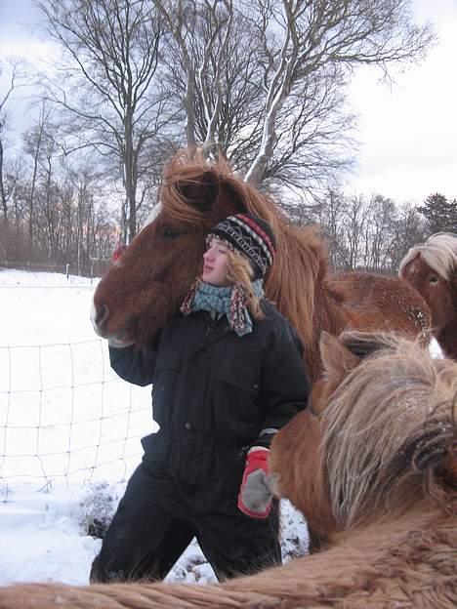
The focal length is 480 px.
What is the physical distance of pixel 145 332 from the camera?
7.29 feet

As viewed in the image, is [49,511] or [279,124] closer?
[49,511]

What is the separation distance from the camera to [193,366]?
1.97 m

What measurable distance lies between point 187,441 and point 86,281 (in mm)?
28806

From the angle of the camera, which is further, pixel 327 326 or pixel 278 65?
pixel 278 65

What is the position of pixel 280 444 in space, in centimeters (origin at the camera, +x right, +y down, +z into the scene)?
(17, 46, 159)

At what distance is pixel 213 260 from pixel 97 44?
1876 cm

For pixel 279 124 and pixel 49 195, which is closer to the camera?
pixel 279 124

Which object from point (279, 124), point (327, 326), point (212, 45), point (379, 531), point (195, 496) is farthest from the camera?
point (279, 124)

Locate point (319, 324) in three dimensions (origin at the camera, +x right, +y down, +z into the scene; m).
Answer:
(0.53, 0.12, 2.80)

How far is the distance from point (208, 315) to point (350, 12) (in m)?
13.6

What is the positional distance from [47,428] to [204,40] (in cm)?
1293

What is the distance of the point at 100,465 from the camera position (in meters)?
4.64

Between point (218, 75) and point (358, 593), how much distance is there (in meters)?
15.1

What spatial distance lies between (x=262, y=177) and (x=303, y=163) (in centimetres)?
381

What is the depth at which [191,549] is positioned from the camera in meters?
3.43

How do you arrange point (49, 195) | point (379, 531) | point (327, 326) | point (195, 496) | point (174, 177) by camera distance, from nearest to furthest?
point (379, 531), point (195, 496), point (174, 177), point (327, 326), point (49, 195)

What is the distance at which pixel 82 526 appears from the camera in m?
3.60

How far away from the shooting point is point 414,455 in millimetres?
1026

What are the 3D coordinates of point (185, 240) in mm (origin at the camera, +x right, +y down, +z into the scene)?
(-209, -308, 2318)

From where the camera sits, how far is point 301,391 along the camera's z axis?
198cm

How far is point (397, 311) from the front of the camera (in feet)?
13.2

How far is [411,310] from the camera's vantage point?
4125 millimetres
